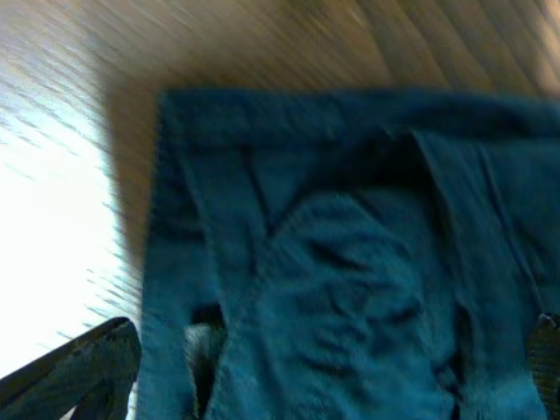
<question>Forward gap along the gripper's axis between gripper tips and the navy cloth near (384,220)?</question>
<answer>around 0.06 meters</answer>
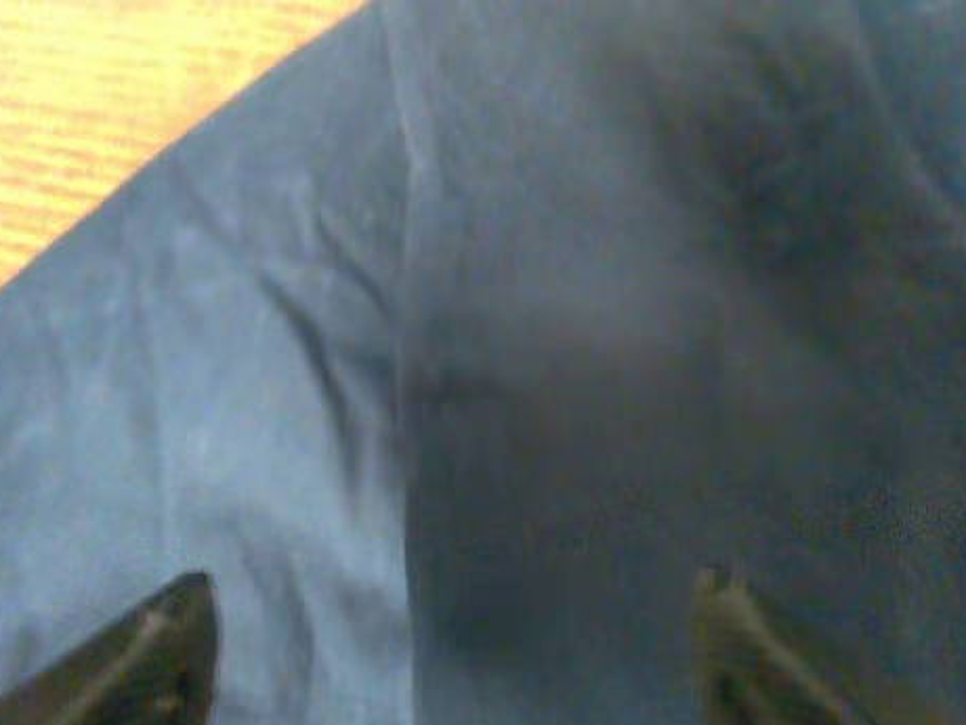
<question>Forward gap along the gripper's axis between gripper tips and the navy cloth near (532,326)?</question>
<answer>around 0.10 meters</answer>
